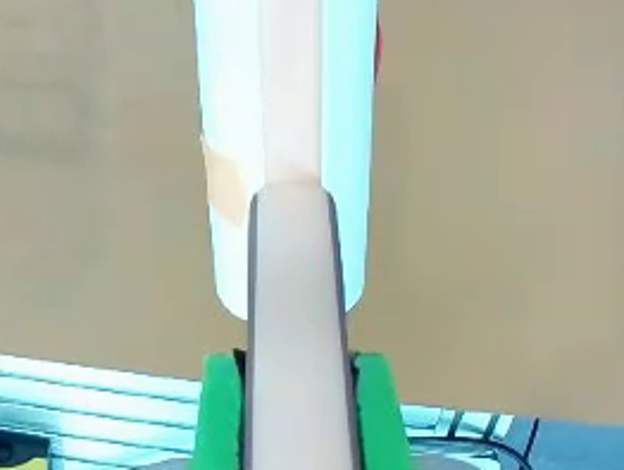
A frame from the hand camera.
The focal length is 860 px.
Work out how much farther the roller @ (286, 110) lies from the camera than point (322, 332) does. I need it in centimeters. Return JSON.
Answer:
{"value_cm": 3.3}
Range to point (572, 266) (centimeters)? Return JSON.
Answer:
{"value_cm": 45.4}
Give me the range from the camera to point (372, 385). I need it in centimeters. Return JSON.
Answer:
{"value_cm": 14.1}
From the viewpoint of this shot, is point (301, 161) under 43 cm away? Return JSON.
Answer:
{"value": true}
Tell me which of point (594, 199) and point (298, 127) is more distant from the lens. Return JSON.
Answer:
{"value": "point (594, 199)"}
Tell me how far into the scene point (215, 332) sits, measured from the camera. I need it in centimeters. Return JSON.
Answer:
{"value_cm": 47.9}
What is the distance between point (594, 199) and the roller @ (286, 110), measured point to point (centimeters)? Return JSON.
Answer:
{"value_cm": 30.3}
